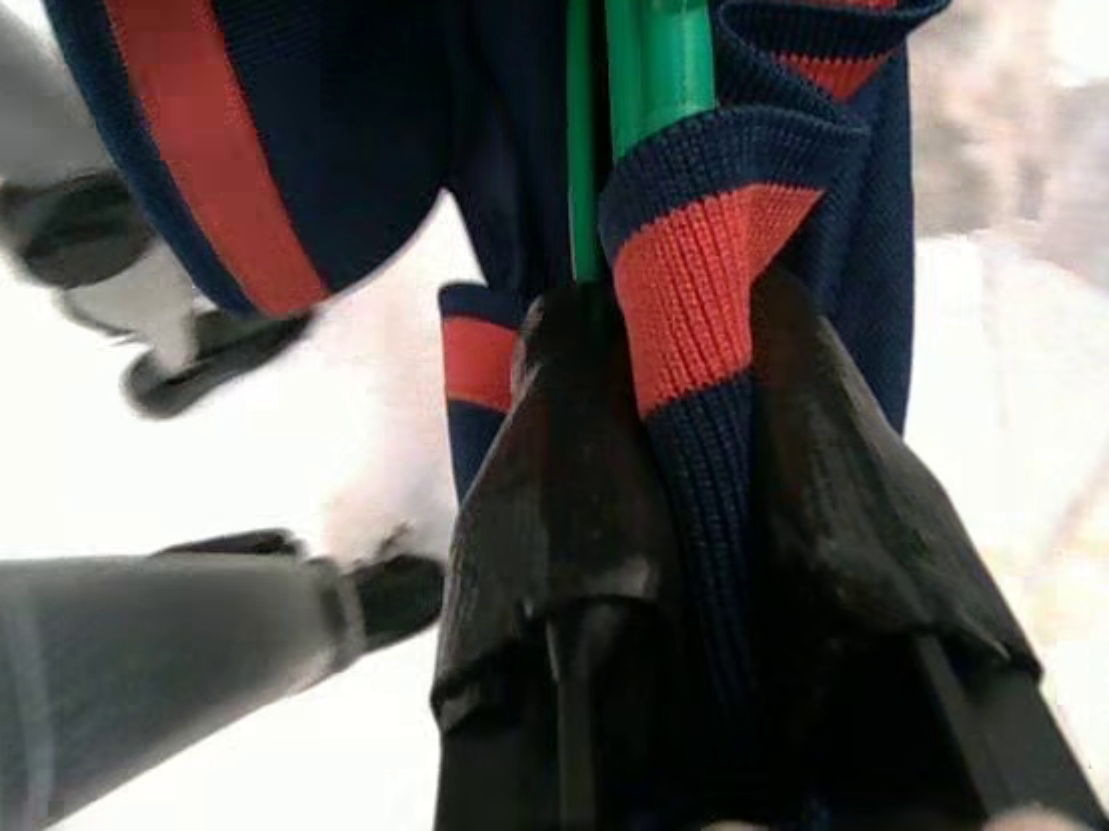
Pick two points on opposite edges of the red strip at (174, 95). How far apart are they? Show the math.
Physical span ≈ 1.1 cm
Opposite edges: (143, 107), (233, 74)
Span in the image = √((233 − 143)² + (107 − 74)²) = 96 px
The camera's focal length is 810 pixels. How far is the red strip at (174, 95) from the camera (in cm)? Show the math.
Distance from the camera = focal length × physical span ÷ span in the image = 810 × 1.1 ÷ 96 = 9.3 cm
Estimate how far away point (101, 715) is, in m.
0.227
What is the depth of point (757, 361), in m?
0.061
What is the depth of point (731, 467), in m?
0.058
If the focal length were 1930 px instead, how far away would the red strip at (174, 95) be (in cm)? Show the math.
Distance from the camera = focal length × physical span ÷ span in the image = 1930 × 1.1 ÷ 96 = 22.1 cm
